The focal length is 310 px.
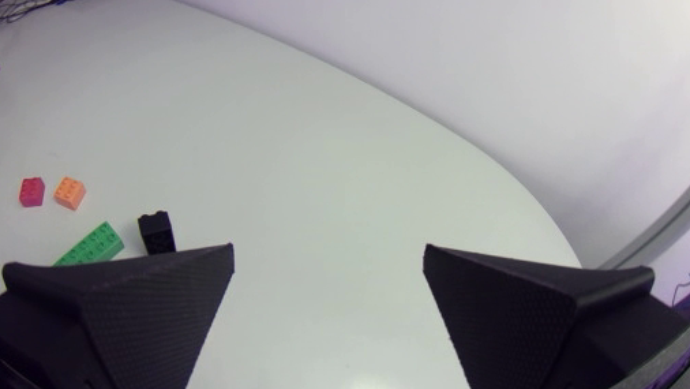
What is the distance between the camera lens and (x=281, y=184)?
0.387m

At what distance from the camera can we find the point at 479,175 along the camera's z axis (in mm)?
577

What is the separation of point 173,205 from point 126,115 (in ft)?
0.604

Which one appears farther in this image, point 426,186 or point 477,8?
point 477,8

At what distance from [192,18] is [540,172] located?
98.5 cm

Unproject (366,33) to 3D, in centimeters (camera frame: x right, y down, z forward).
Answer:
(4.9, -35.2, 61.8)

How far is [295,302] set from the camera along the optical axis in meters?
0.306

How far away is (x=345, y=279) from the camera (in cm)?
34.2

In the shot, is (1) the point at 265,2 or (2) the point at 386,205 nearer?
(2) the point at 386,205

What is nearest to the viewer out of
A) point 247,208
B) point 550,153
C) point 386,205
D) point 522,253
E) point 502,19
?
point 247,208

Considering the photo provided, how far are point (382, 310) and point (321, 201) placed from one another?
155mm

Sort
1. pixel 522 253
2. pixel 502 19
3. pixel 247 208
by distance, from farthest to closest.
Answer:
pixel 502 19 → pixel 522 253 → pixel 247 208

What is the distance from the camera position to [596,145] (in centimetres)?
64.4

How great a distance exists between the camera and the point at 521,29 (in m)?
0.536

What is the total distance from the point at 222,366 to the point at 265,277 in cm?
10.5

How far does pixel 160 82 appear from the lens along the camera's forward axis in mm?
426

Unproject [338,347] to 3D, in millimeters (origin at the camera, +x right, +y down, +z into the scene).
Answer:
(-5, 150, 279)

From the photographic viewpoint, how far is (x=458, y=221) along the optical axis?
0.465 m

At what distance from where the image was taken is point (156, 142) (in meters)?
0.351

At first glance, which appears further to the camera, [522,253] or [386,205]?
[522,253]

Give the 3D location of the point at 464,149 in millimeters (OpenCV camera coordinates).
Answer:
(251, -91, 614)

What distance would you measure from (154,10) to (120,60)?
11.11 inches

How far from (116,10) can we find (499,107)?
1.002m
